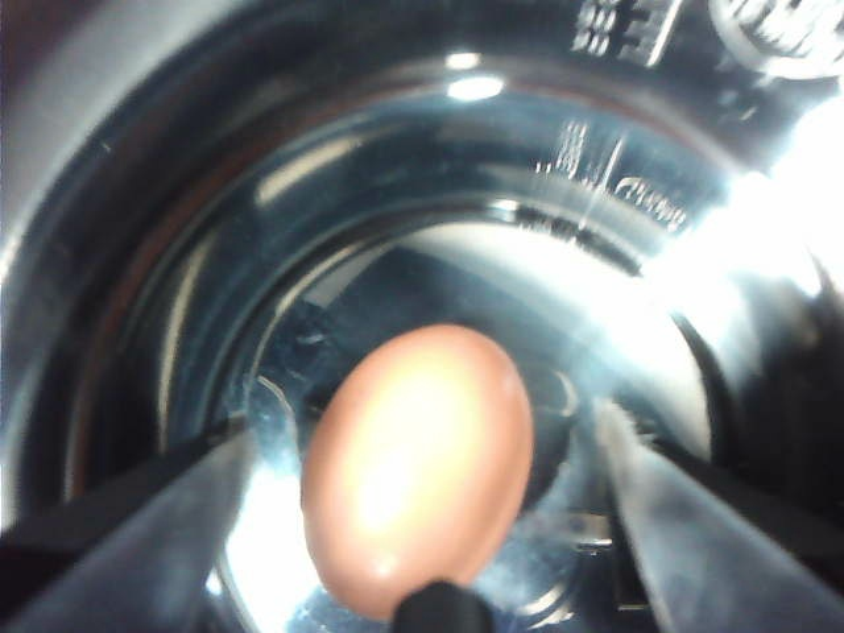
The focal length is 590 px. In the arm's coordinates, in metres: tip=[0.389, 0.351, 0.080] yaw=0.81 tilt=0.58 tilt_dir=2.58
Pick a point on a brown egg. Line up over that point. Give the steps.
Brown egg: pixel (416, 476)
Where the gripper would land: (432, 429)
Gap right in the picture ≈ 0.001 m
Gap up in the picture ≈ -0.009 m
Picture right, in the arm's axes = (cos(yaw), sin(yaw)) = (cos(0.81), sin(0.81)) = (0.689, 0.724)
Picture up, in the arm's axes = (-sin(yaw), cos(yaw)) = (-0.724, 0.689)
Move = gap right * picture right + gap up * picture up = 0.001 * (0.689, 0.724) + (-0.009) * (-0.724, 0.689) = (0.007, -0.005) m
New position = tip + move = (0.389, 0.351) + (0.007, -0.005) = (0.396, 0.346) m
Length of the move = sqrt(0.007^2 + (-0.005)^2) = 0.009 m
Lined up already (within 0.02 m)? 0.009 < 0.02, so yes
